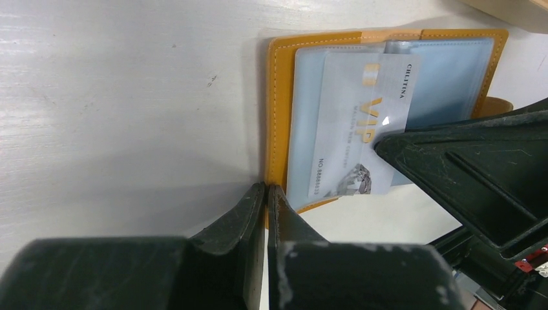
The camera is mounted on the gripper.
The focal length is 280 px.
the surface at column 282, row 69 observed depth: 12.5 centimetres
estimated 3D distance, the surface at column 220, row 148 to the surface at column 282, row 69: 4.6 centimetres
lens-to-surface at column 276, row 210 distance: 10.2 centimetres
